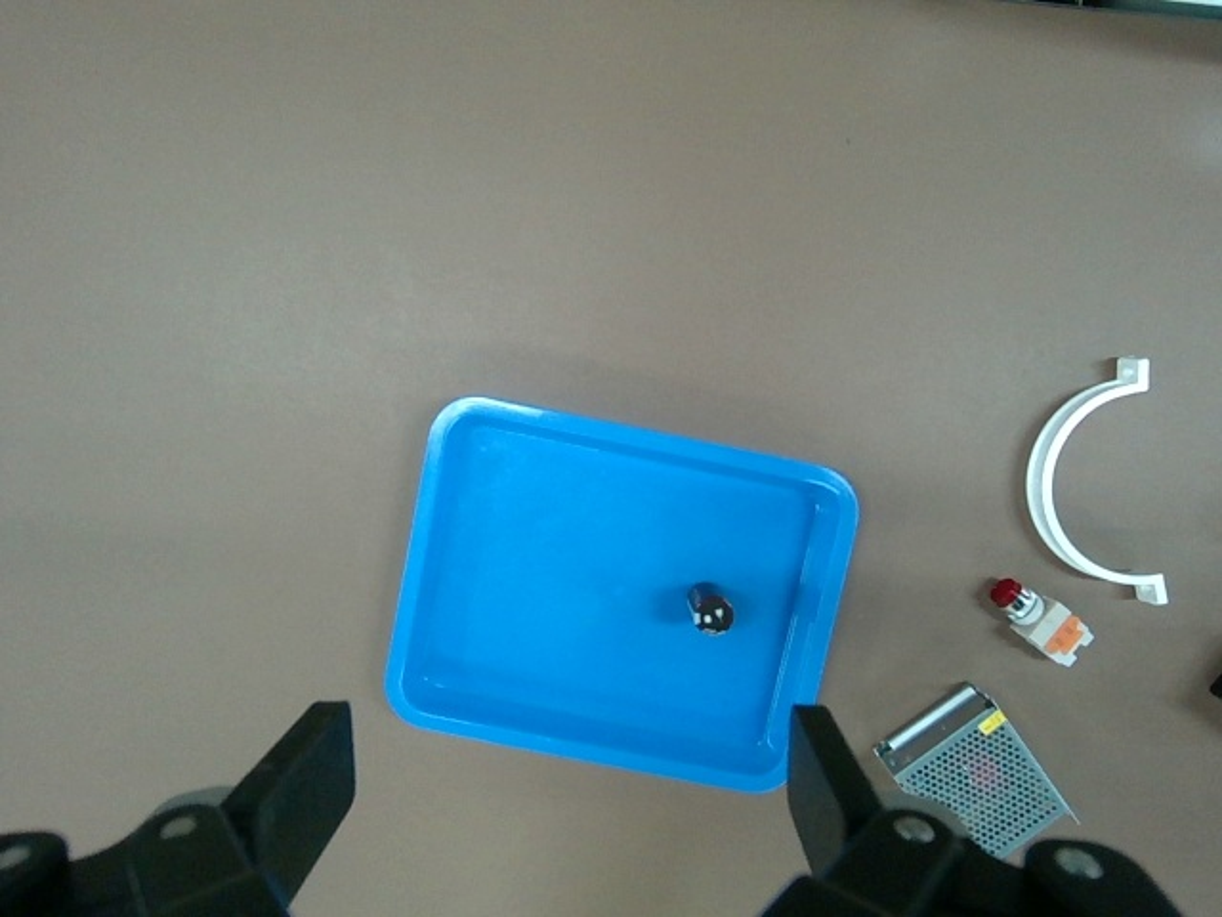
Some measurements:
What's the actual width across the blue tray at (x=566, y=530)?
[1] 633 millimetres [2] 333 millimetres
[2] 333 millimetres
The blue tray at (x=566, y=530) — depth?
[1] 1331 millimetres [2] 891 millimetres [3] 596 millimetres
[3] 596 millimetres
